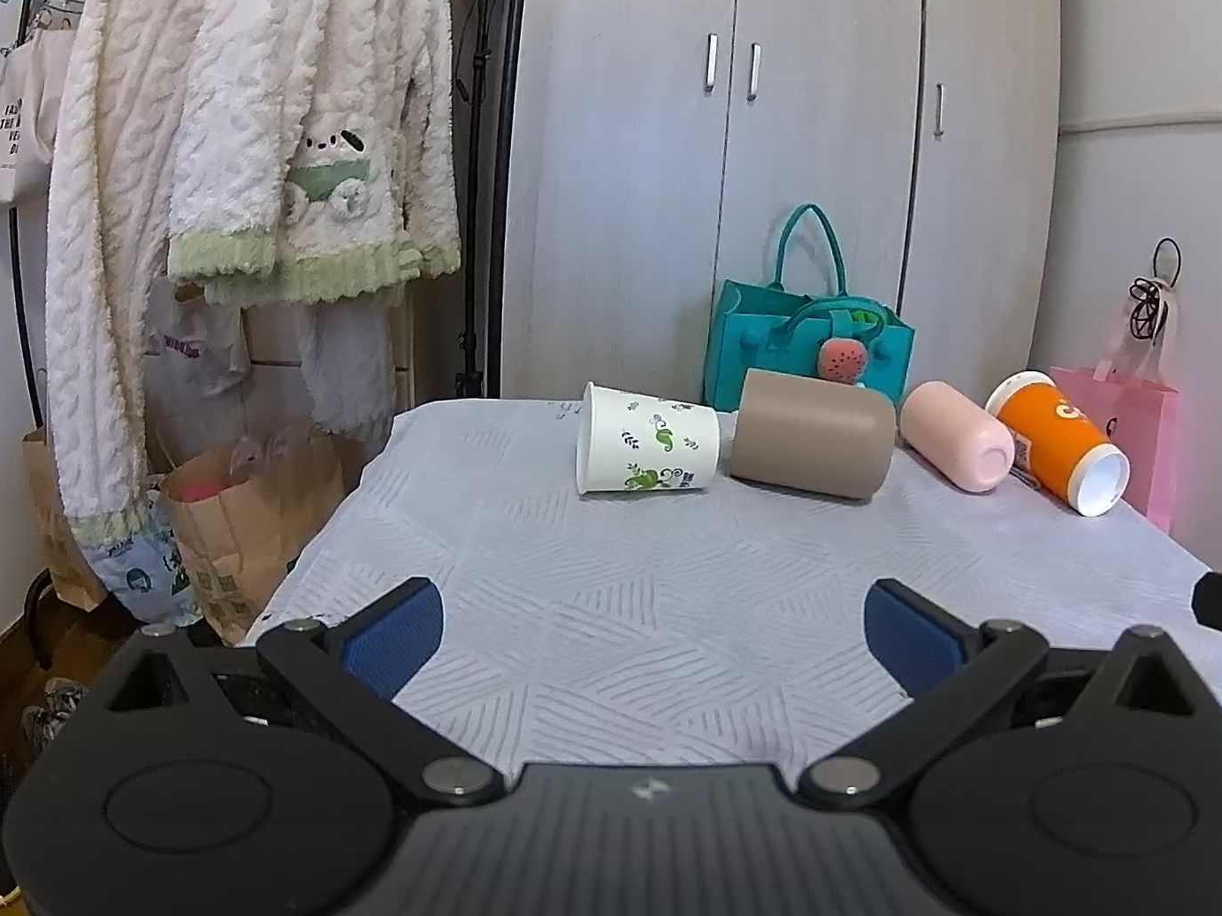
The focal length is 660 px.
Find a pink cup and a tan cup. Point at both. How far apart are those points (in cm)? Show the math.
Pink cup: at (940, 421), depth: about 49.1 cm
Tan cup: at (817, 437), depth: about 42.0 cm
Difference across the image: about 12.4 cm
Depth difference = 49.1 - 42.0 = 7.1 cm
Distance = sqrt(difference across the image^2 + depth difference^2) = sqrt(12.4^2 + 7.1^2) = 14.3 cm
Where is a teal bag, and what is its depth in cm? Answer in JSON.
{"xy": [768, 329], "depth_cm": 90.8}
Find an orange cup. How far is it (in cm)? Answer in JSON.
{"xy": [1068, 456], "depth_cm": 45.1}
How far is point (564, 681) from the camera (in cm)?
24.5
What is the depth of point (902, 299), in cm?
114.0
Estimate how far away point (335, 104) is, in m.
0.610
